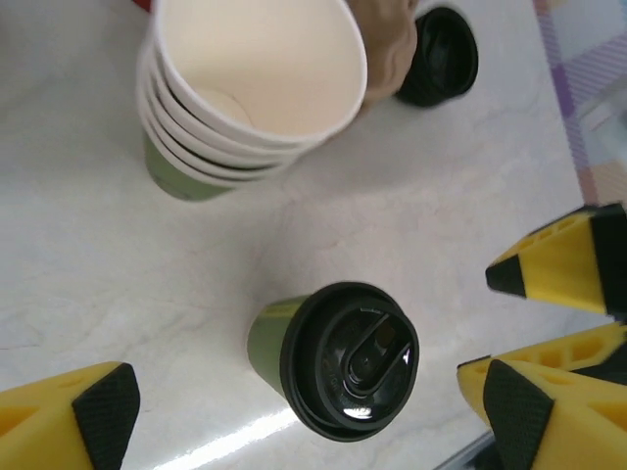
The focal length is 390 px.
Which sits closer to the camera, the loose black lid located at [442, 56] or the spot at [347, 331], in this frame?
Looks like the spot at [347, 331].
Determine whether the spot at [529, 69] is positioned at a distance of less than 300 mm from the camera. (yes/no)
No.
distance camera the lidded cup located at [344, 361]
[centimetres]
The depth is 20 cm.
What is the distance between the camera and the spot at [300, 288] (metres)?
About 0.33 m from the camera.
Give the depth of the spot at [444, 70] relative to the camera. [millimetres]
Roughly 397 mm.
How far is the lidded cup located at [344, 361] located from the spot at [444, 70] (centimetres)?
About 33 cm apart.
